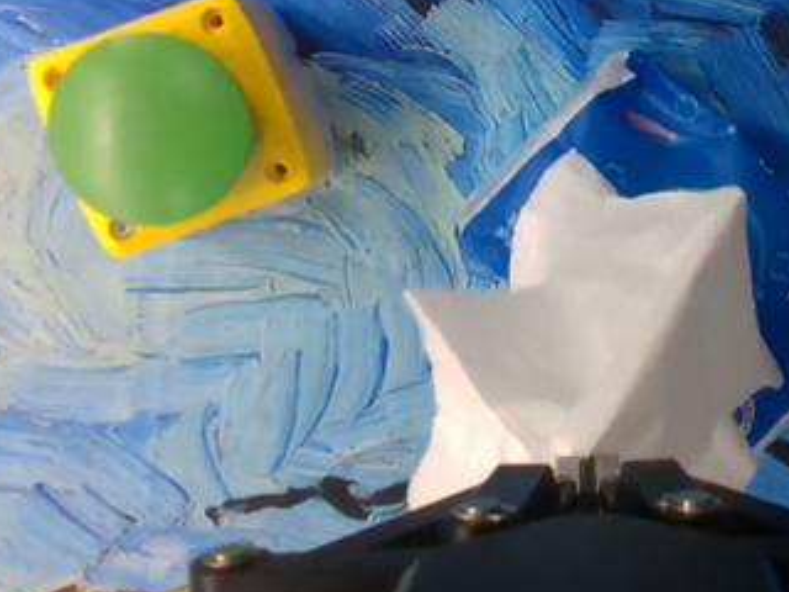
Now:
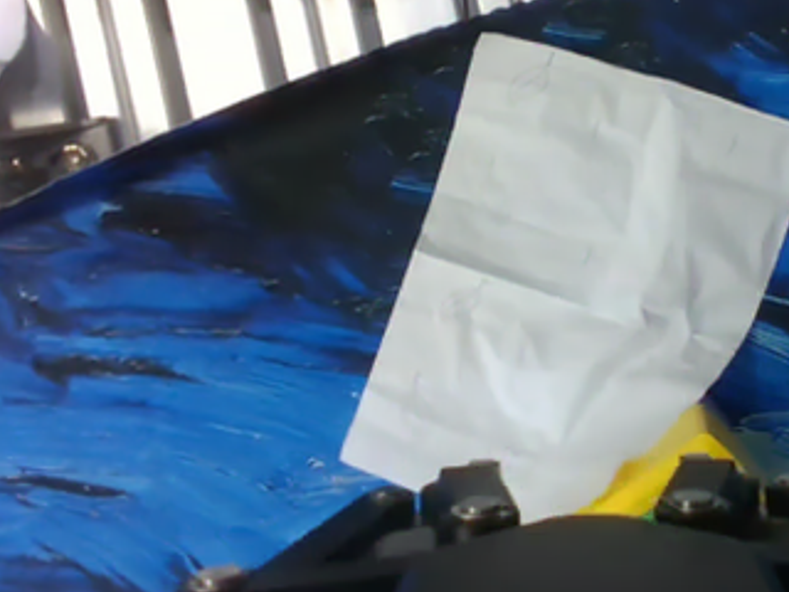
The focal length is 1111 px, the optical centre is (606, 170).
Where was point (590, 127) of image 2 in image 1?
out of view
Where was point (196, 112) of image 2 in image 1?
out of view
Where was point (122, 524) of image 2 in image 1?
out of view
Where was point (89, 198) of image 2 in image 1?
out of view
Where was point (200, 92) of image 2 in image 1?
out of view
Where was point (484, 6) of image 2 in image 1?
out of view
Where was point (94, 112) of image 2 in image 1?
out of view
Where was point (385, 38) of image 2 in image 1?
out of view
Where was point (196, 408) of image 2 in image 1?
out of view
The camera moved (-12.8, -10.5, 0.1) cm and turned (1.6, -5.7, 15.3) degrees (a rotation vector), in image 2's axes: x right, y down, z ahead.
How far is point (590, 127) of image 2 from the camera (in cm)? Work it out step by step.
In image 1: out of view, so can't triangulate
Depth by eye ≈ 43.1 cm
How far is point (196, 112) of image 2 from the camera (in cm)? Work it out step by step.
In image 1: out of view, so can't triangulate
Depth by eye ≈ 43.7 cm
